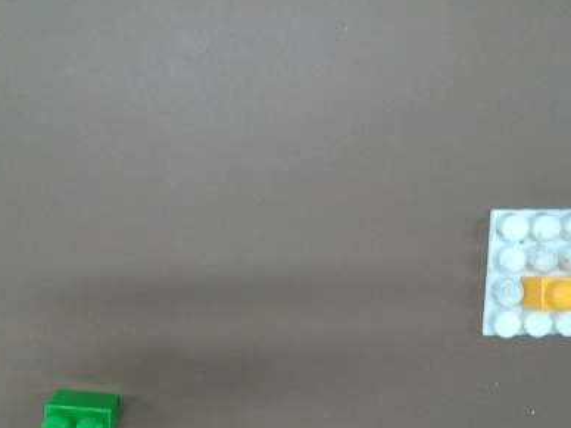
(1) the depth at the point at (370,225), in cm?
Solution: Roughly 55.9 cm from the viewpoint.
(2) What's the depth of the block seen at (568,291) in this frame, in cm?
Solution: Around 52.6 cm.
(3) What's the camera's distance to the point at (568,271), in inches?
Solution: 22.4 in, roughly.
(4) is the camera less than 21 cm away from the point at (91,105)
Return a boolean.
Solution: false
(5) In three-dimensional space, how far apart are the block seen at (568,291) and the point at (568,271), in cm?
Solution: Straight line: 4.9 cm.
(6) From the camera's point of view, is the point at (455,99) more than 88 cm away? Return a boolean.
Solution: false
